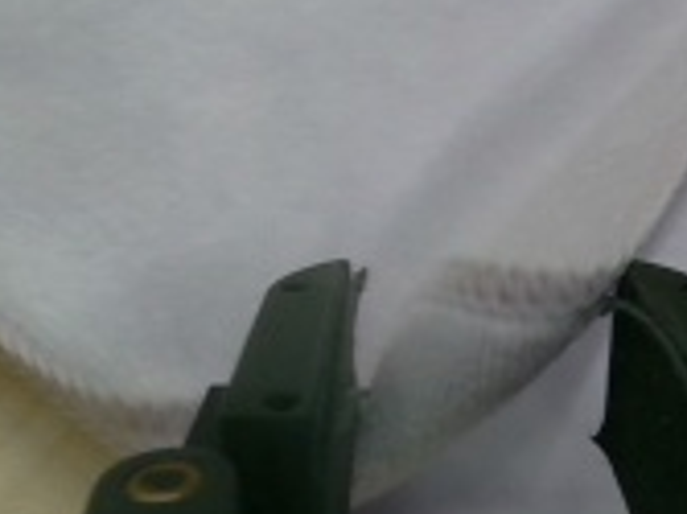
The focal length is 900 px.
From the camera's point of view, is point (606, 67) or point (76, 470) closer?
point (76, 470)

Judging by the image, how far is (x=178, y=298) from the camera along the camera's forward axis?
108 mm

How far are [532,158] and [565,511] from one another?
5.5cm

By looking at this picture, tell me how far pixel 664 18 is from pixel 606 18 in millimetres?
12

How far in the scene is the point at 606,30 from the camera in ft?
0.545

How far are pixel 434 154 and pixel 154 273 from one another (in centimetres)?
5.0

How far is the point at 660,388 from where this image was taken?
0.274 ft

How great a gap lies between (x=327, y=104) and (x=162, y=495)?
8.2cm

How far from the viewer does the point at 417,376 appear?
10.3 centimetres

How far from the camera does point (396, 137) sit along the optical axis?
0.139 m

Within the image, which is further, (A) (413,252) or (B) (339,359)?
(A) (413,252)

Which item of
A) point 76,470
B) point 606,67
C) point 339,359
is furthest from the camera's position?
point 606,67

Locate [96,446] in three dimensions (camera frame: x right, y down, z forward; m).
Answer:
(-0.028, 0.022, 0.103)

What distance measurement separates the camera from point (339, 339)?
0.087m

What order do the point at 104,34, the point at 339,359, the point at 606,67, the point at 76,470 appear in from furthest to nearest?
the point at 606,67 → the point at 104,34 → the point at 76,470 → the point at 339,359

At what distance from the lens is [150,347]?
0.336 feet

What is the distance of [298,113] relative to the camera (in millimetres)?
135

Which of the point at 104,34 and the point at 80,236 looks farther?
the point at 104,34

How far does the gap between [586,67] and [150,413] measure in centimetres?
10.4

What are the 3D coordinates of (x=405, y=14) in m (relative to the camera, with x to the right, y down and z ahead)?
(0.011, -0.043, 0.158)

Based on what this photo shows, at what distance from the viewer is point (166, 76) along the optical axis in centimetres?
12.9

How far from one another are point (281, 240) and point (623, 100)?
7.2cm

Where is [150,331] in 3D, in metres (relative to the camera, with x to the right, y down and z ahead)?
(-0.022, 0.009, 0.104)
